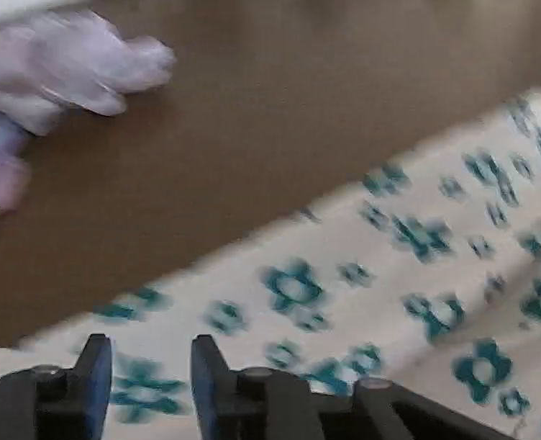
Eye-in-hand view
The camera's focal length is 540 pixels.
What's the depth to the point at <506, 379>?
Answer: 21.3 cm
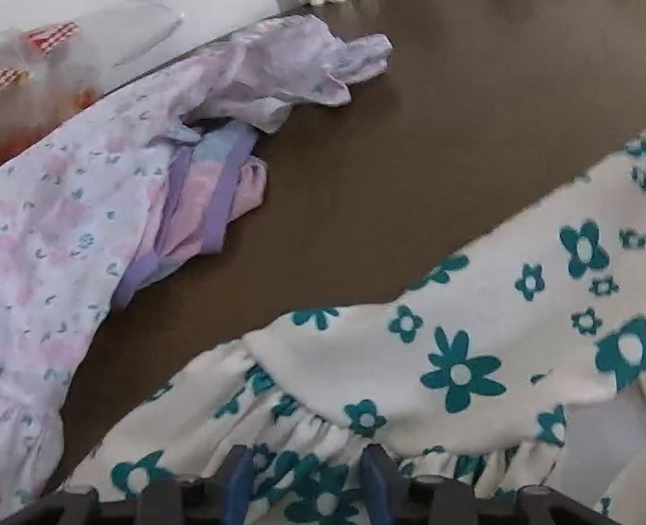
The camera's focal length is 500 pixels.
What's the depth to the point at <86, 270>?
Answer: 24.2 cm
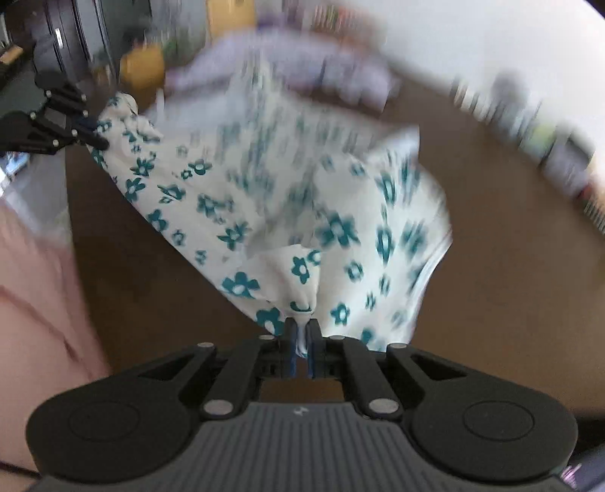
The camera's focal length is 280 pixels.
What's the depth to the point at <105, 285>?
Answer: 24.4 cm
